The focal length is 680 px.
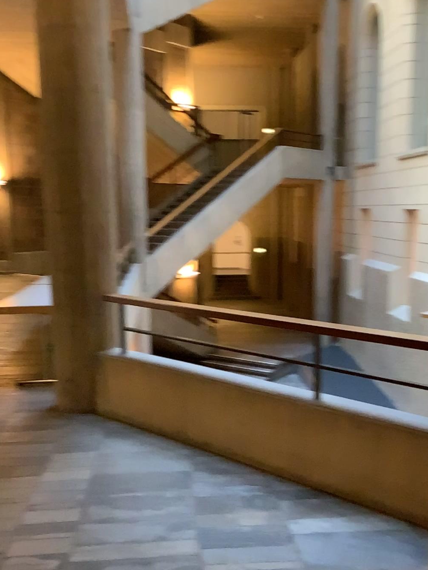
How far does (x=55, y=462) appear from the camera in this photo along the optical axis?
4.18 metres

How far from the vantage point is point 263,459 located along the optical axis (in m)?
3.99

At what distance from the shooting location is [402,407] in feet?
11.4

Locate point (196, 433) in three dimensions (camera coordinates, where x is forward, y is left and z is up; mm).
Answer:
(4384, 114, -967)

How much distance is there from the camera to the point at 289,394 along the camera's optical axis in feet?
12.6

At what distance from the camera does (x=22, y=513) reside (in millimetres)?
3475

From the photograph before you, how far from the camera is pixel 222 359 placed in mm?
4596

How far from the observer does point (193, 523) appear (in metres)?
3.34

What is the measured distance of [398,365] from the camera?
350cm

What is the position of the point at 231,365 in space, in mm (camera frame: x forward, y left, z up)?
(4484, -118, -540)

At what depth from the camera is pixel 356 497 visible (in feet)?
11.7
